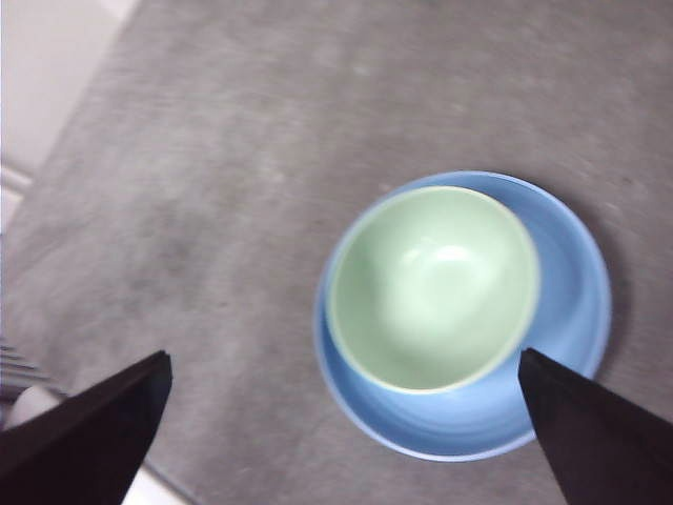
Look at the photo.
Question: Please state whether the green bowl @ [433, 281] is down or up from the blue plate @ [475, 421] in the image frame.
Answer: up

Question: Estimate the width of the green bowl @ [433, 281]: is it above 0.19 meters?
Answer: no

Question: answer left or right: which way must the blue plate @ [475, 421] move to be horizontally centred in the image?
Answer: left

